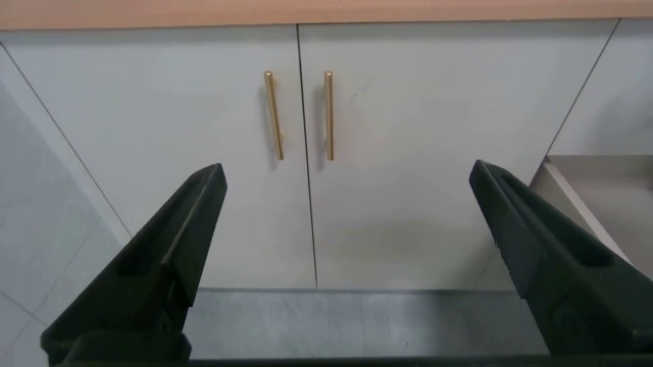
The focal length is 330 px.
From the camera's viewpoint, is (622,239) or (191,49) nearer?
(191,49)

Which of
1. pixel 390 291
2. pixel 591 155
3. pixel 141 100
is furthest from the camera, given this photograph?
pixel 390 291

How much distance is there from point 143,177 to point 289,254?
0.33m

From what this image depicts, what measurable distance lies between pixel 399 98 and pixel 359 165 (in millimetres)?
137

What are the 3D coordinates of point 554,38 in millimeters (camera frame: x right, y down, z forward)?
(291, -190, 415)

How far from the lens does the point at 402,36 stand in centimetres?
41.2

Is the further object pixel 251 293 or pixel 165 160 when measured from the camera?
pixel 251 293

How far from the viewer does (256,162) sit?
22.04 inches

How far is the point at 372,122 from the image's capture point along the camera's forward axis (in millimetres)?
505

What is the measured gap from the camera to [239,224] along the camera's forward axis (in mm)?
671

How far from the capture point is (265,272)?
0.79 metres

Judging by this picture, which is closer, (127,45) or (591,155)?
(127,45)

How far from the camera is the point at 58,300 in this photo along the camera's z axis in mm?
556

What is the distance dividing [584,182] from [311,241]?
63.2cm

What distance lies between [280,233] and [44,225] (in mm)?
395

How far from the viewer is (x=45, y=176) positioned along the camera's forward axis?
1.731 feet

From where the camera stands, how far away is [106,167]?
0.56 meters

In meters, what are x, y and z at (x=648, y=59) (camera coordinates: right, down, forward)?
(0.433, -0.172, 0.439)

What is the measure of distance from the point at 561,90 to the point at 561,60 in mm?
49

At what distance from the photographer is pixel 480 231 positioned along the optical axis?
687mm

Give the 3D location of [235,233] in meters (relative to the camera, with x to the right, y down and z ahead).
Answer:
(-0.187, 0.096, 0.691)

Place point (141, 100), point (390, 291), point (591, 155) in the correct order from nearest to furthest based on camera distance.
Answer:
point (141, 100), point (591, 155), point (390, 291)

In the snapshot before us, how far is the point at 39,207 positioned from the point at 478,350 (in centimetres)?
96.7
